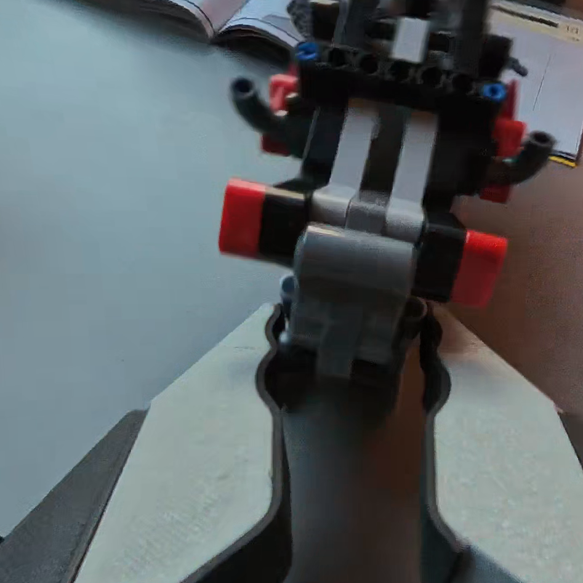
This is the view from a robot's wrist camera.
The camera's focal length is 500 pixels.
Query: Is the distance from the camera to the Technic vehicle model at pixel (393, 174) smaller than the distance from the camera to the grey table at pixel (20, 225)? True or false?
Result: True
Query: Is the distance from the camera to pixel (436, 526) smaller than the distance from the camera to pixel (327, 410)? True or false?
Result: True
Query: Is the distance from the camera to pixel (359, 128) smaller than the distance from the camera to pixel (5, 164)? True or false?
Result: True
